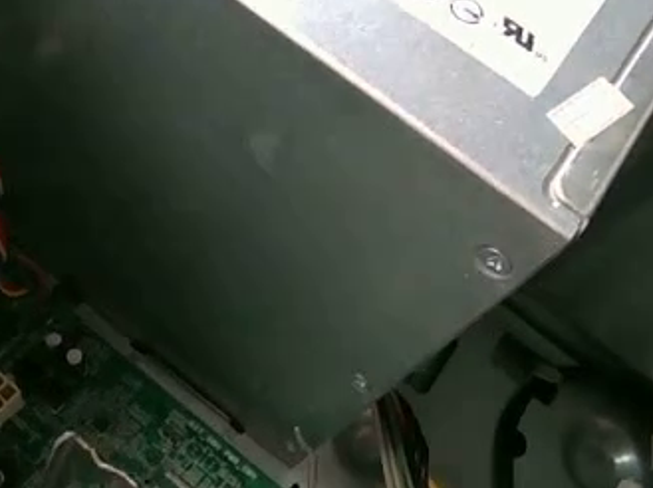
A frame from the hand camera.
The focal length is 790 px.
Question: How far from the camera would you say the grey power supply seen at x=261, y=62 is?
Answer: The grey power supply seen at x=261, y=62 sits about 5 inches away.

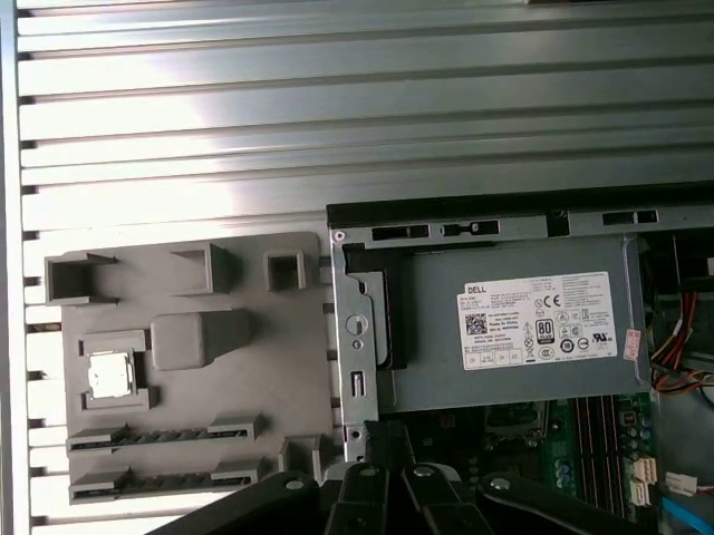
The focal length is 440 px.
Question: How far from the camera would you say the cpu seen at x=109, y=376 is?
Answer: The cpu seen at x=109, y=376 sits about 14 inches away.

